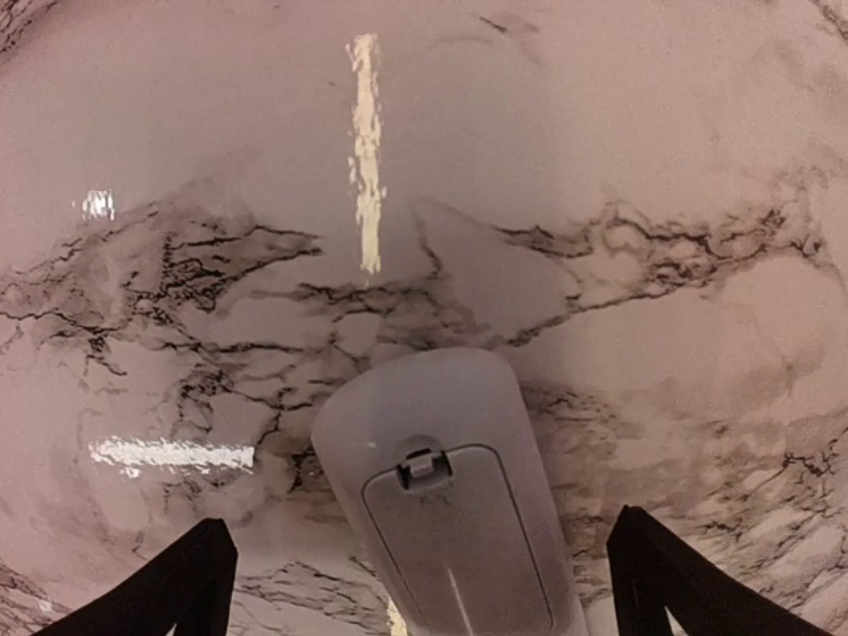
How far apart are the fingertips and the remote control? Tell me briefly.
Roughly 3.5 centimetres.
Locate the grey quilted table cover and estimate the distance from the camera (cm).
There isn't a grey quilted table cover in this view.
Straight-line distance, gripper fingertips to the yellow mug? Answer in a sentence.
I can't tell, because I don't see any yellow mug.
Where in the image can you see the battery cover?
457,549
